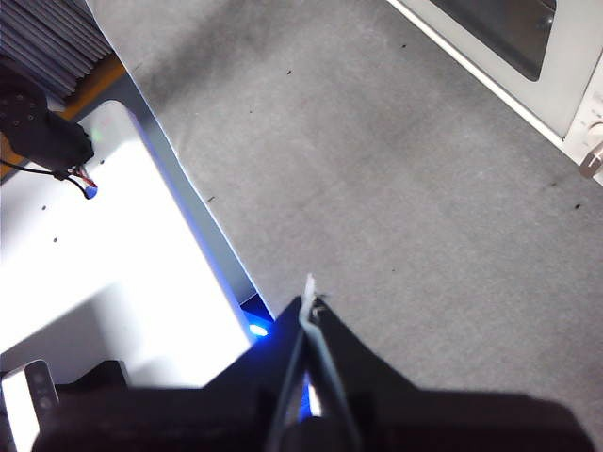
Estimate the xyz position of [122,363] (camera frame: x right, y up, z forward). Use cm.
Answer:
(-18.5, -13.8, 42.4)

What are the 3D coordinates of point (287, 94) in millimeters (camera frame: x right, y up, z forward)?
(-22, 137, 448)

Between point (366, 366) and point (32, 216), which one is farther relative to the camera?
point (32, 216)

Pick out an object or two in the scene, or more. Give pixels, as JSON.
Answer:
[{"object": "blue light", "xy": [258, 330]}]

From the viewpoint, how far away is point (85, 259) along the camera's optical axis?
472 millimetres

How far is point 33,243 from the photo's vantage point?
504mm

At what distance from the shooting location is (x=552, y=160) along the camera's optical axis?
1.133 feet

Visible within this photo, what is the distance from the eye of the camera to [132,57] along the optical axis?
1.767 feet

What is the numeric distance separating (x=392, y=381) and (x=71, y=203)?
0.514 m

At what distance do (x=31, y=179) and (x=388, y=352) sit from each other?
0.480 metres

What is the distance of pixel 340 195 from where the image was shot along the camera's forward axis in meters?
0.397

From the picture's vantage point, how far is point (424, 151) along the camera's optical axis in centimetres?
38.2

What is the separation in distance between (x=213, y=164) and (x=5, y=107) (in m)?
0.197

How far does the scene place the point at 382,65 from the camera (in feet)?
1.379

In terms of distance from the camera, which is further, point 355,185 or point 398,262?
point 355,185

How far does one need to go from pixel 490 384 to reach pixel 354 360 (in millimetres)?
275

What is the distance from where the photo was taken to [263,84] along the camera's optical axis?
462mm

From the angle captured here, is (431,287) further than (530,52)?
Yes
